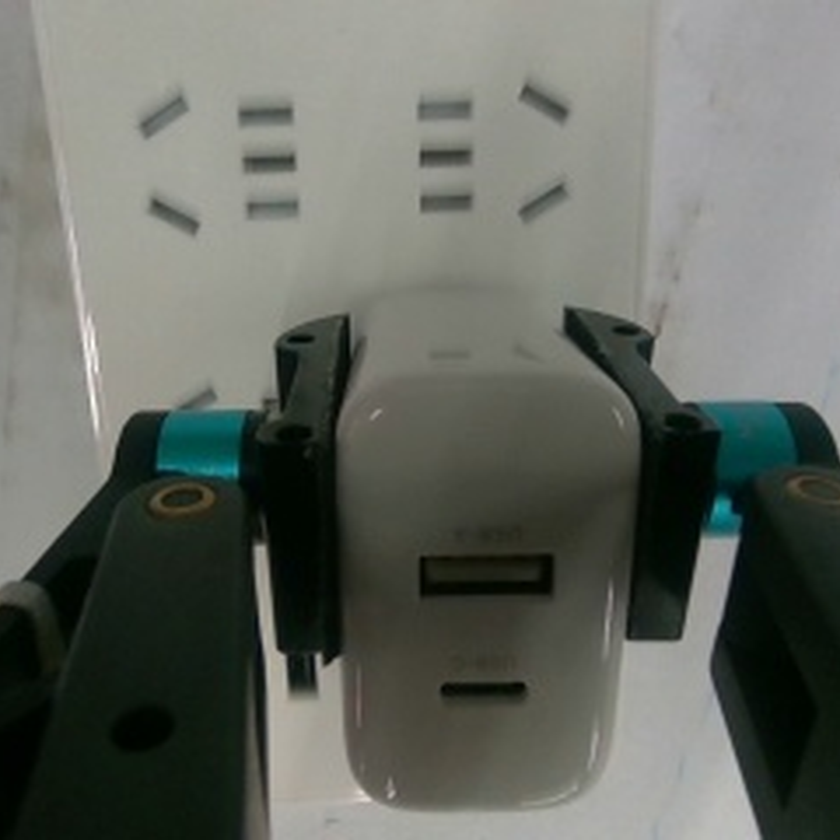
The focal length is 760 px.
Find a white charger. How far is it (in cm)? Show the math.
Location: (484, 439)
Edges: (341, 549), (631, 549)
Size in pixels = 631 − 341 = 290 px
Actual size ≈ 3.3 cm
Distance = focal length × actual size / size in pixels = 760 × 3.3 / 290 = 8.6 cm
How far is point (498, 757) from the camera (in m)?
0.093
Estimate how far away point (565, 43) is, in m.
0.106
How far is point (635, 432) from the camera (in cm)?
8.1
